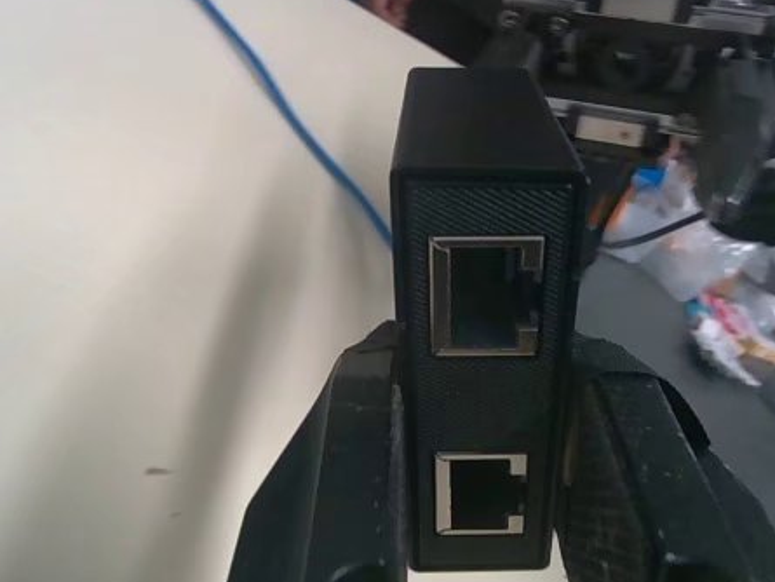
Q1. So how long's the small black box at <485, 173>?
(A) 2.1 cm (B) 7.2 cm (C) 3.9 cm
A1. B

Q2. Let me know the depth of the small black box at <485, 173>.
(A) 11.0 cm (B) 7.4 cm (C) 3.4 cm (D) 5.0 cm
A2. B

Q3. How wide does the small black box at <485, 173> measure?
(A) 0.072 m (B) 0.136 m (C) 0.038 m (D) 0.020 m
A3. D

